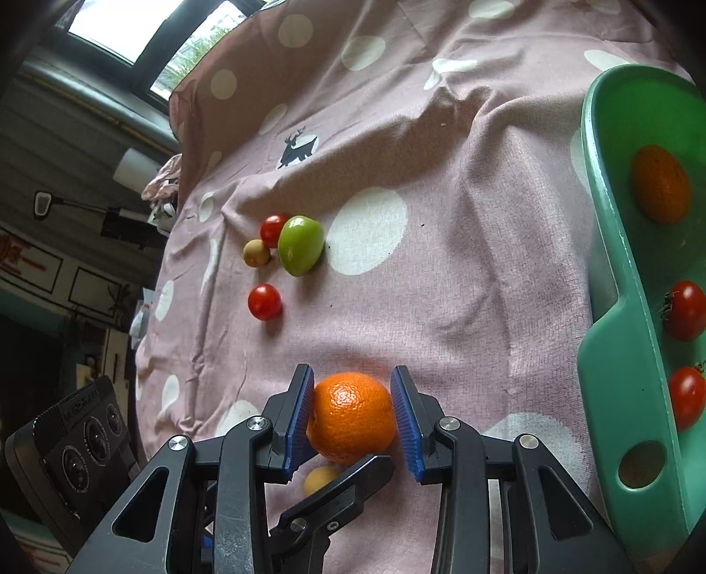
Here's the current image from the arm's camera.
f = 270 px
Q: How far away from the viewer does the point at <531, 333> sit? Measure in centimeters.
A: Roughly 9.5 centimeters.
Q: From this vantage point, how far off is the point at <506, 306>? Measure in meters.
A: Roughly 0.109 meters.
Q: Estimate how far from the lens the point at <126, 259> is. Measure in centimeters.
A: Its depth is about 157.2 centimeters.
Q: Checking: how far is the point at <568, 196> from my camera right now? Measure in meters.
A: It's about 0.093 meters away.
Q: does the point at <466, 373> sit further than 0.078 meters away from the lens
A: yes
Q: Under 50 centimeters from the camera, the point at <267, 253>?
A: yes
